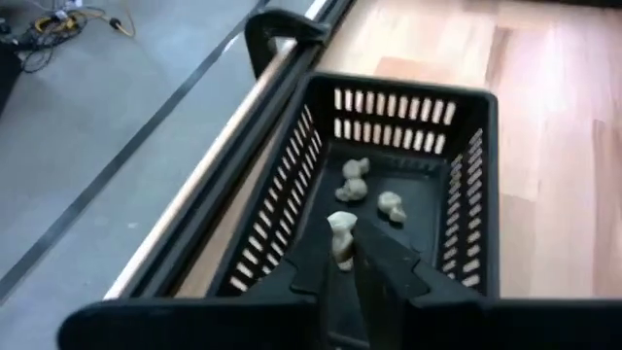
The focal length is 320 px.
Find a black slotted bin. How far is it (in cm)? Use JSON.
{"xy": [420, 126], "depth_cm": 19.9}
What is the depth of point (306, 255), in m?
0.076
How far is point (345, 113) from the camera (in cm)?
20.9
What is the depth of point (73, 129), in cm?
155.3
